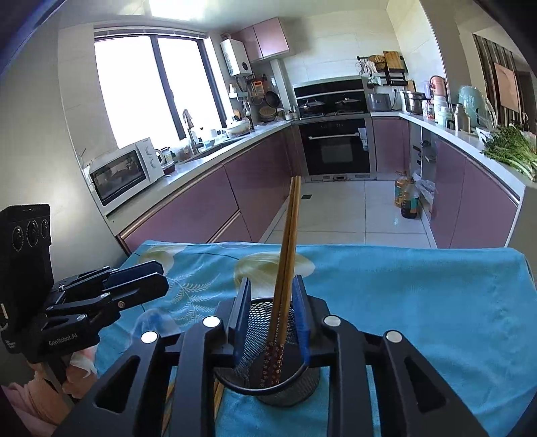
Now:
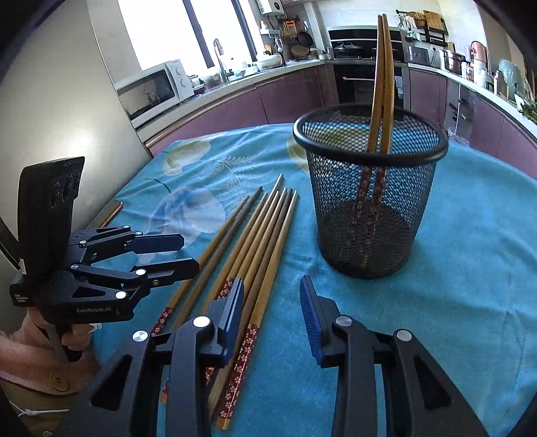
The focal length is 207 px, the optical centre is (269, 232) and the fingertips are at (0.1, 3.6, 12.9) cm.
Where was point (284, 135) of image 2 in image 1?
[232, 261]
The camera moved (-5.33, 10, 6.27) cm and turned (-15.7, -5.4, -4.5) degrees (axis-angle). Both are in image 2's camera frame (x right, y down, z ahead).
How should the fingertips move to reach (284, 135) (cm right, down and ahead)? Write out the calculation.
Same point in image 1: (232, 261)
Lens distortion: too large to triangulate
Depth by eye ≈ 30.1 cm
Right of the camera ≈ 2.3 cm
Down from the camera ≈ -15.4 cm
From the fingertips = (right, down, depth) - fingertips = (2.3, -15.4, 30.1) - (0.1, 3.6, 12.9) = (2.2, -19.0, 17.2) cm
Between the fingers? no
